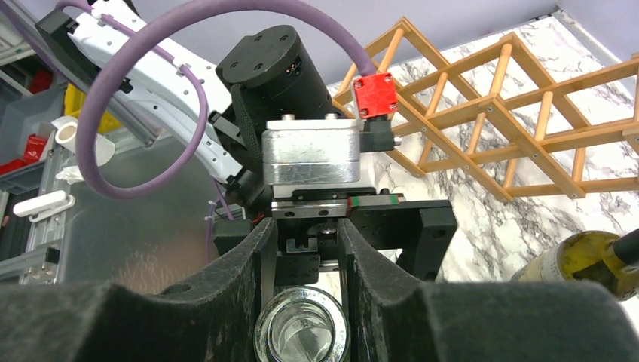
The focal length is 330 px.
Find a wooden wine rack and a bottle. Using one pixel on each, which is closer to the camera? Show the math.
Wooden wine rack: pixel (487, 108), depth ≈ 40.6 cm
Bottle: pixel (595, 256), depth ≈ 32.1 cm
Comparison: 32.1 < 40.6
Closer to the camera: bottle
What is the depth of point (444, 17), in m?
0.742
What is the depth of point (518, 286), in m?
0.034
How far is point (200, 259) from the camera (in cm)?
63.3
